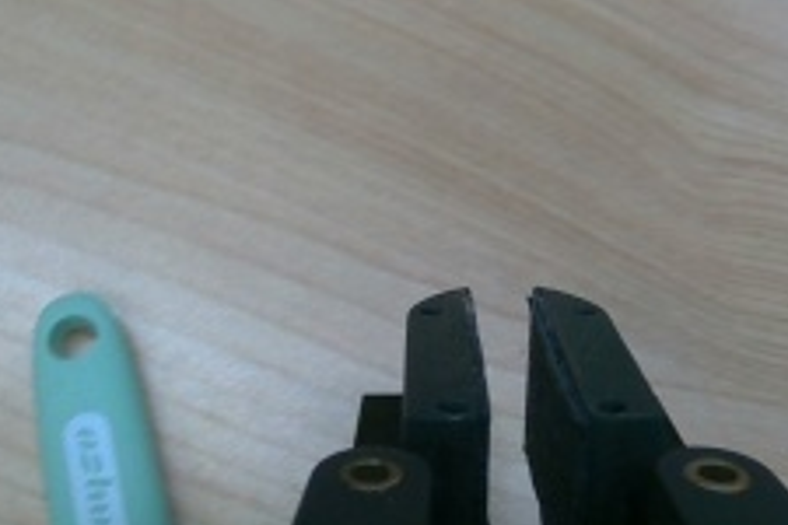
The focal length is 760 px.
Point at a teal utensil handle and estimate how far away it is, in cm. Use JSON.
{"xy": [99, 460], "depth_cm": 11.9}
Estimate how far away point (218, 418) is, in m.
0.130
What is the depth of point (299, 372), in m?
0.134
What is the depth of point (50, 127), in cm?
14.4
